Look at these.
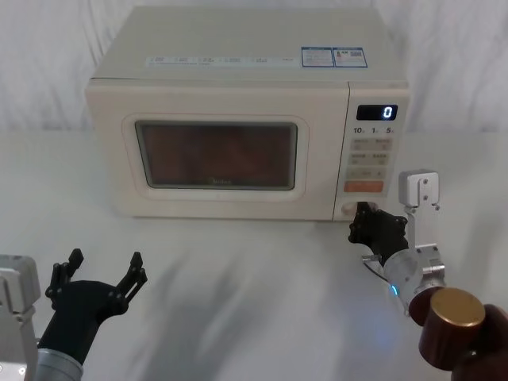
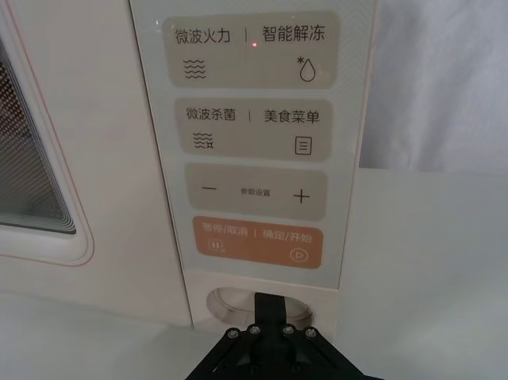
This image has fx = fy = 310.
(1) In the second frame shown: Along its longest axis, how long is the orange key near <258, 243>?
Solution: It's about 5.8 cm long.
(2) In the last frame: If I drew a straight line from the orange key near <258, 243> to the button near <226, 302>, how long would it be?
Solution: ~4.8 cm
